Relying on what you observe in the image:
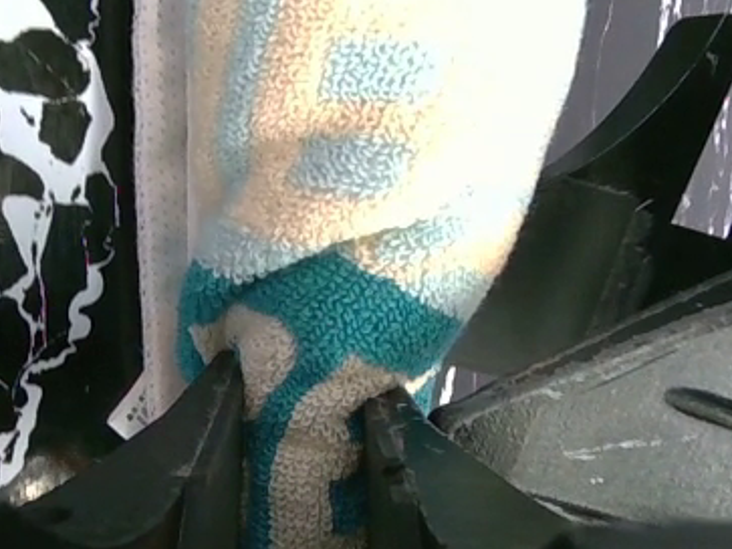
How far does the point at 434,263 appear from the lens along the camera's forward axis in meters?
0.117

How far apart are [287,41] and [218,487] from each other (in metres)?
0.062

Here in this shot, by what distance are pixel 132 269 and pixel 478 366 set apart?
91mm

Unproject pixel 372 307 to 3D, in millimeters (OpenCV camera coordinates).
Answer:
(1, 5, 116)

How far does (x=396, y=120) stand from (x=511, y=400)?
4.2 centimetres

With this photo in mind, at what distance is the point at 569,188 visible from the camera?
0.189 meters

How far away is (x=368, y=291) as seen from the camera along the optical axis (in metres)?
0.116

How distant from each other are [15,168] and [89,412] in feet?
0.153

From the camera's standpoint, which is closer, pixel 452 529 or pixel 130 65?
pixel 452 529

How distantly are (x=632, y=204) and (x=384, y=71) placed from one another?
10.2 centimetres

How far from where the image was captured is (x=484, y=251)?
0.400 feet

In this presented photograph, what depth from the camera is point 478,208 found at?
4.69 inches

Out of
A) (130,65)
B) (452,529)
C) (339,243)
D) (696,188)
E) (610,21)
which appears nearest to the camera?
(452,529)

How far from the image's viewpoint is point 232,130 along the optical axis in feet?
0.383

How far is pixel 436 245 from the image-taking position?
0.117 m

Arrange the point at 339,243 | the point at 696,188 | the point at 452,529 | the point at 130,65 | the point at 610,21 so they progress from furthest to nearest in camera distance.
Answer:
the point at 696,188, the point at 610,21, the point at 130,65, the point at 339,243, the point at 452,529

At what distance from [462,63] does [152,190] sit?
0.198 feet

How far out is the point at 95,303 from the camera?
138 mm

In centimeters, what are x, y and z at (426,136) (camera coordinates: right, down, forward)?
(0.8, -2.0, 11.3)

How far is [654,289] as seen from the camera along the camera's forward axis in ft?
0.650

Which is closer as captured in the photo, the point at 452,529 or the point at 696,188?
the point at 452,529

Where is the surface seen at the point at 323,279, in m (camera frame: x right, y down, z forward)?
(-0.006, 0.001, 0.116)

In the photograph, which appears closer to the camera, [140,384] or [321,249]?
[321,249]
